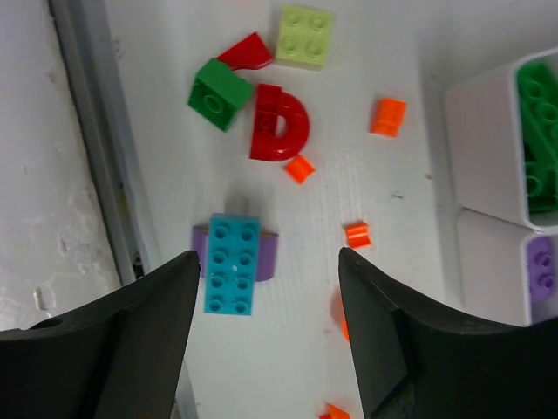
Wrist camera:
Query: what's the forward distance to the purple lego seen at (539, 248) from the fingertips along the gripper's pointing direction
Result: Approximately 4.7 cm.
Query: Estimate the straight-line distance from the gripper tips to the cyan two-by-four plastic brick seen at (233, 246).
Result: Approximately 7.3 cm.
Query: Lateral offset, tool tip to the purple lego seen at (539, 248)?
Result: 18.0 cm right.
